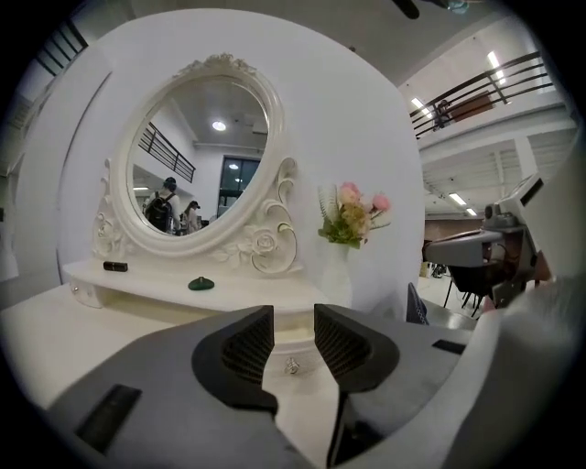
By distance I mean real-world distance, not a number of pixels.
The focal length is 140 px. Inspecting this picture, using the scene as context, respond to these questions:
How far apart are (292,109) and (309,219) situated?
15.50 inches

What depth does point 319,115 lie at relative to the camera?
16.09 inches

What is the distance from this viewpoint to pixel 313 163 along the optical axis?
408 millimetres

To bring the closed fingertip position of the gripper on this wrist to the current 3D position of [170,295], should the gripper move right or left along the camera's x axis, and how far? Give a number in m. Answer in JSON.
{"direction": "left", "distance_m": 0.241}

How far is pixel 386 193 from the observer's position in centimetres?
49.7

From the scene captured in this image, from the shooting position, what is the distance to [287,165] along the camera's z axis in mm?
341

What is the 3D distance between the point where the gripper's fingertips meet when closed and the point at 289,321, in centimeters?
16.4

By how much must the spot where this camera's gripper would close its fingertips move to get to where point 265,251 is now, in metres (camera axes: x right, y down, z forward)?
(-0.077, -0.014, 0.212)

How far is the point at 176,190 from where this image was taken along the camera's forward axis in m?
0.32

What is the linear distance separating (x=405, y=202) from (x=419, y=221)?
0.547ft

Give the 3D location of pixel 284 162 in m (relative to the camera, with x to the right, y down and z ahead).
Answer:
(-0.026, -0.187, 0.334)

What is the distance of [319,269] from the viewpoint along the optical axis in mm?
419

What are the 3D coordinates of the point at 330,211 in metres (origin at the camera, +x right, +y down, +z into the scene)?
(0.078, -0.052, 0.295)

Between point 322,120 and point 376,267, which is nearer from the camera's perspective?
point 322,120

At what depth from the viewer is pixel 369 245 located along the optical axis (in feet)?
1.57

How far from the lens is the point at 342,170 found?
43.7 cm

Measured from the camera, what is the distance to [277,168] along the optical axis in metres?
0.33

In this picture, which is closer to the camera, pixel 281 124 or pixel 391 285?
pixel 281 124

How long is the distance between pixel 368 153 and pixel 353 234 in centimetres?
41.5

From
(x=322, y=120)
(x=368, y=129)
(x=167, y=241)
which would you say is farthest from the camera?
(x=368, y=129)

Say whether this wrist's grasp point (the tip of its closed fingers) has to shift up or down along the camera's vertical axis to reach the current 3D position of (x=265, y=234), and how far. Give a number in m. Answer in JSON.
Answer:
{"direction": "up", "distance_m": 0.053}

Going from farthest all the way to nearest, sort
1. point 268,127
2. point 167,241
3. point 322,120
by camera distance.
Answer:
point 322,120, point 268,127, point 167,241

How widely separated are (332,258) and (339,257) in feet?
0.05

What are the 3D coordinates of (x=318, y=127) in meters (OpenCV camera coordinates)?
(0.083, -0.374, 0.408)

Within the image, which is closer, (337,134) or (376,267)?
(337,134)

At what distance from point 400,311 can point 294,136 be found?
0.93m

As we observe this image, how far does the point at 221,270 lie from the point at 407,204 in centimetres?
79.2
